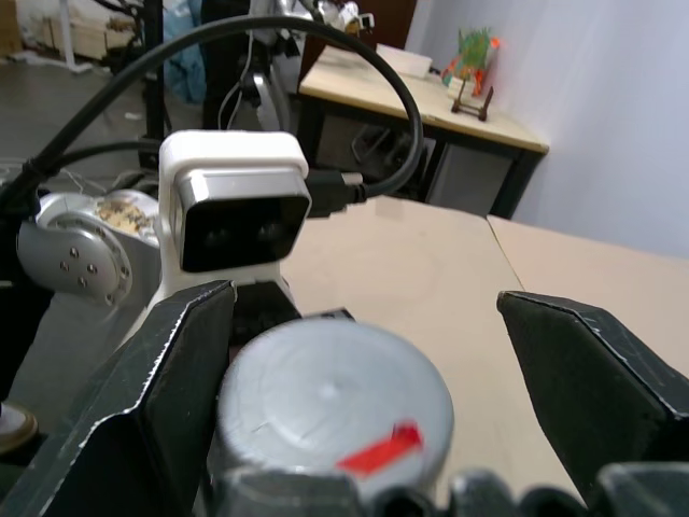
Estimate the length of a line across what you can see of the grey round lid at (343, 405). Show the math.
Actual span ≈ 4.6 cm
Edges: (226, 375), (451, 433)
Span in pixels = sqrt((451 - 226)^2 + (433 - 375)^2) = 232 px
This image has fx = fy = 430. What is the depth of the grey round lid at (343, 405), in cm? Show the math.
Distance = focal length * actual span / span in pixels = 430 * 4.6 / 232 = 8.5 cm
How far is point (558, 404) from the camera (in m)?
0.079
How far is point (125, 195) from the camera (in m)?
0.254
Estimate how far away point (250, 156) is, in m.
0.137
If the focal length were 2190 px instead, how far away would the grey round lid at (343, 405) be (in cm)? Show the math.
Distance = focal length * actual span / span in pixels = 2190 * 4.6 / 232 = 43.4 cm
